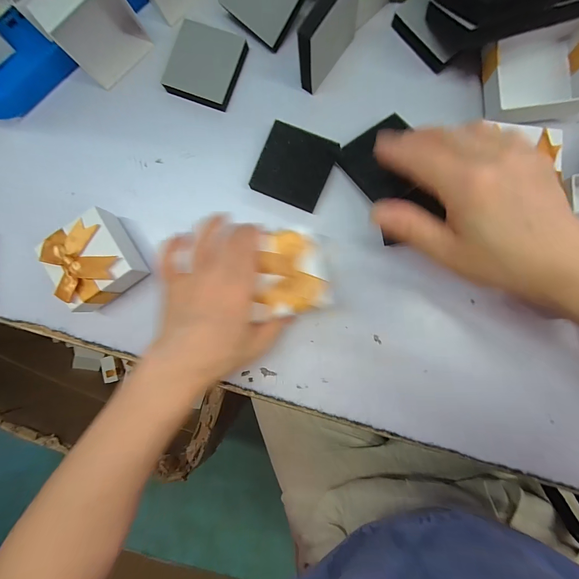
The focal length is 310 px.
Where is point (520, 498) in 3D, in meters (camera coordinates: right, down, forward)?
(0.252, 0.228, 0.334)

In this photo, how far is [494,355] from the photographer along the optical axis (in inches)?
10.81

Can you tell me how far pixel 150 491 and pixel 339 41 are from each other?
121.3 cm

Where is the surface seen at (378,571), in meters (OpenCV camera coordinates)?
(0.063, 0.199, 0.215)

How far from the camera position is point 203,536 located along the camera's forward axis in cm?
106.1

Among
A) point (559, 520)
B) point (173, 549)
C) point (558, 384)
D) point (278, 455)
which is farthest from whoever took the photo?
point (173, 549)

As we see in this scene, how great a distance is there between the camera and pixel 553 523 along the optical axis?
0.33 metres

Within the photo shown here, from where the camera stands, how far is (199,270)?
9.18 inches

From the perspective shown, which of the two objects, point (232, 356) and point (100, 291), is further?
point (100, 291)

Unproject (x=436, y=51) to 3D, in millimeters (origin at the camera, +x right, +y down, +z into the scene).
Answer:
(127, -206, 264)

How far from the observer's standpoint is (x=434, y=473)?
40.6 centimetres

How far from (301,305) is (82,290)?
19.5cm

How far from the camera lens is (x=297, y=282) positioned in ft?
0.83

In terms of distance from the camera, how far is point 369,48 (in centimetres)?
27.8

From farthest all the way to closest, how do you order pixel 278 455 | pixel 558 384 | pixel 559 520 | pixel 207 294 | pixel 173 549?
1. pixel 173 549
2. pixel 278 455
3. pixel 559 520
4. pixel 558 384
5. pixel 207 294

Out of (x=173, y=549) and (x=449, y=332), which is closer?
(x=449, y=332)

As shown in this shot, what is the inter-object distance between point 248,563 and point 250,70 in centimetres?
142.8

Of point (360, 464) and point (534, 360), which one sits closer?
point (534, 360)

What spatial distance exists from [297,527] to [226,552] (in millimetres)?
922

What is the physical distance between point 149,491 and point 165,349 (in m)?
1.02

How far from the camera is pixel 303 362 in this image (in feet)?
0.95

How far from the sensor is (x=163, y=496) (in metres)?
1.00

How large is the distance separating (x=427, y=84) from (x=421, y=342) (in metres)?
0.24
